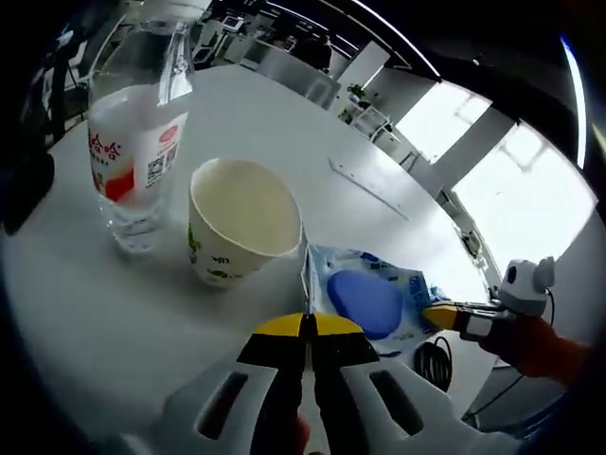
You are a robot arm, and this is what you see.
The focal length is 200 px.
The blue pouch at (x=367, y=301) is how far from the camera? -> It's about 7.3 inches away.
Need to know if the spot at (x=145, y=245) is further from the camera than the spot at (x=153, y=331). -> yes
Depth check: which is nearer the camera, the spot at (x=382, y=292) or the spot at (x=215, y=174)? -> The closer one is the spot at (x=215, y=174).
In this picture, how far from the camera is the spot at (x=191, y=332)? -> Looks like 4.3 inches.
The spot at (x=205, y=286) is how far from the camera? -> The camera is 5.4 inches from the spot at (x=205, y=286).
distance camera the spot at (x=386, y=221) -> Depth: 16.3 inches.
